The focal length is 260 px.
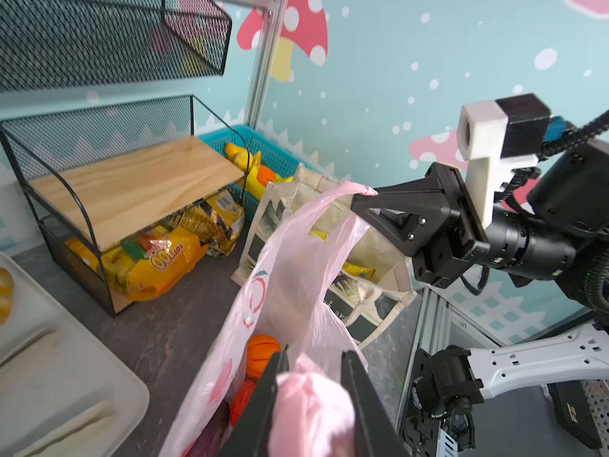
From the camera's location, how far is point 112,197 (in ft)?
1.30

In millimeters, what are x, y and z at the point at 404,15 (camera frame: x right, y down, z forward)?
(212, -421, 519)

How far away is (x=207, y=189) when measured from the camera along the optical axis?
48.2 centimetres

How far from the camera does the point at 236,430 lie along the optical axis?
6.2cm

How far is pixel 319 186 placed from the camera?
517 mm

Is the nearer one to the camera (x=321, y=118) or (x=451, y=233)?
(x=451, y=233)

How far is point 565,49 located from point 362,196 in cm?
51.8

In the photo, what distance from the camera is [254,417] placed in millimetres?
65

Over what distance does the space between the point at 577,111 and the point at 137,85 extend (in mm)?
836

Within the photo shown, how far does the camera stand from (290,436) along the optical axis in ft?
0.21

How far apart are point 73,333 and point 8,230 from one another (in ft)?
0.75

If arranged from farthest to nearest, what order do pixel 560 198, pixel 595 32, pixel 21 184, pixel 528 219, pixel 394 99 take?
1. pixel 394 99
2. pixel 595 32
3. pixel 21 184
4. pixel 528 219
5. pixel 560 198

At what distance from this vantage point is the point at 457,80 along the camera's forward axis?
52.0 cm

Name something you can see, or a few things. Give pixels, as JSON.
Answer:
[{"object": "orange pumpkin", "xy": [261, 352]}, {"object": "red tomato", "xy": [241, 395]}]

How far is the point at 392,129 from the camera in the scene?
629 millimetres

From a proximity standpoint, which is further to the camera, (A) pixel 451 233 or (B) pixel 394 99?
(B) pixel 394 99

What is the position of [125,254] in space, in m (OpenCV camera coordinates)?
(-0.298, 0.040, 0.437)

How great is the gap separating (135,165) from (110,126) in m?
0.12
